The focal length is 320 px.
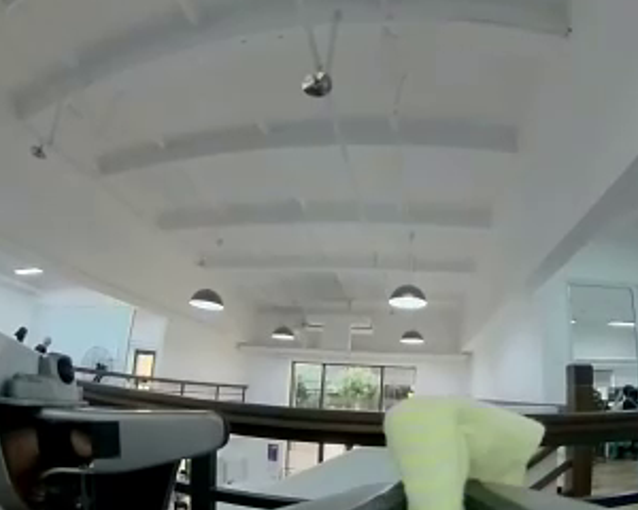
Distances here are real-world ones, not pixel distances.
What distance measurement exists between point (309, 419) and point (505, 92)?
11.135ft

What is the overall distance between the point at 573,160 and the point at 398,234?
3.524 meters

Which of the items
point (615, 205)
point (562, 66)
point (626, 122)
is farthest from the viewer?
point (562, 66)

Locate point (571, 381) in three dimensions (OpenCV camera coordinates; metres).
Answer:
(1.744, 0.861, 1.686)

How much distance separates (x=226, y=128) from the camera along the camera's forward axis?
4.242 metres

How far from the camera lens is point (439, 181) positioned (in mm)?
4132

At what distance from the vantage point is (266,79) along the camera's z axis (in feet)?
11.358

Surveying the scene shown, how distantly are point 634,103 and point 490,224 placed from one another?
351.9 cm

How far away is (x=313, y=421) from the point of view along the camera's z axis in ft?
2.388

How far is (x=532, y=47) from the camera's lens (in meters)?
2.213

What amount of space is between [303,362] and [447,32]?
6078 mm

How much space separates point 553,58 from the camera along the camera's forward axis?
85.22 inches

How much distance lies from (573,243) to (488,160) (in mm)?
1940

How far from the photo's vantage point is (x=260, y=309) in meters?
7.635

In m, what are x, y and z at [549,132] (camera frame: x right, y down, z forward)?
(1.849, -1.156, 2.280)

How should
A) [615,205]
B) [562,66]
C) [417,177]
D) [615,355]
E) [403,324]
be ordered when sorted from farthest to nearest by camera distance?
1. [403,324]
2. [417,177]
3. [615,355]
4. [562,66]
5. [615,205]

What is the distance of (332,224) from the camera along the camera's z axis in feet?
17.599

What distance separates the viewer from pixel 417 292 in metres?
4.358

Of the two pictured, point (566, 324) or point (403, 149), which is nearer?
point (566, 324)

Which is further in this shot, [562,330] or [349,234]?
[349,234]

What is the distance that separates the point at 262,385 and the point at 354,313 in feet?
8.108

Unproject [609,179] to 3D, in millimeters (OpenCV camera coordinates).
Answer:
(1539, -518, 1337)

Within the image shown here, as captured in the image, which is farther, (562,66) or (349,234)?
(349,234)
